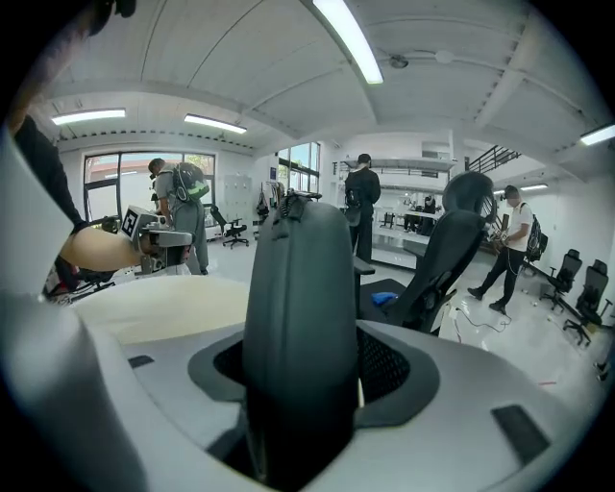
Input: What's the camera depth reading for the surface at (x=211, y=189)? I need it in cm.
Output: 365 centimetres
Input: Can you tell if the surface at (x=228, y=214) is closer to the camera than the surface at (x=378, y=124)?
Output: No
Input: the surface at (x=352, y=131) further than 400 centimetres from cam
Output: No
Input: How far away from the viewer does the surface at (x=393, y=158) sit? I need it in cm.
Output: 185 centimetres
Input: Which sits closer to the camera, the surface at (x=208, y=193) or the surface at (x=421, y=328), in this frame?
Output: The surface at (x=421, y=328)
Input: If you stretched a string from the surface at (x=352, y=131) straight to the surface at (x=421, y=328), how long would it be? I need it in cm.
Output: 348 centimetres
